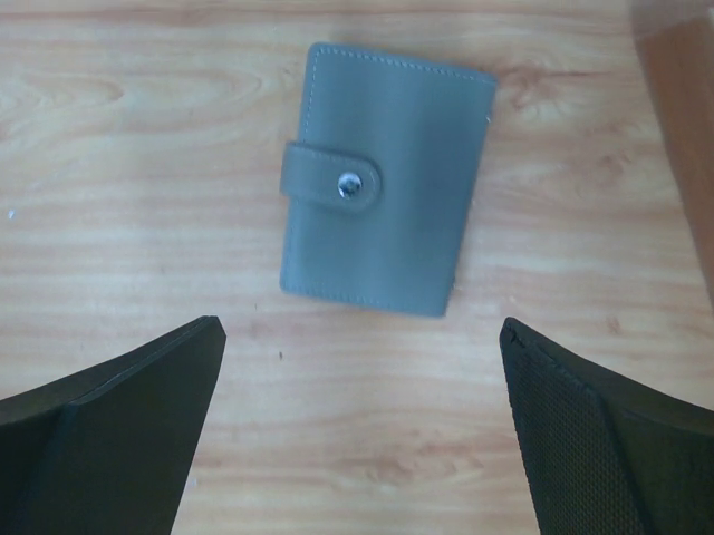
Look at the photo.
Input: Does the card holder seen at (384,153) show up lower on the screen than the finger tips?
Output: no
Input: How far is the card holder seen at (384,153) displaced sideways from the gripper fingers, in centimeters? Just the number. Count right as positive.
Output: 1.0
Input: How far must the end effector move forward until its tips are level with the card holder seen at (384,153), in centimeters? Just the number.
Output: 8.0
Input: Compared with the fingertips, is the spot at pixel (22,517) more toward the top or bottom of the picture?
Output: bottom
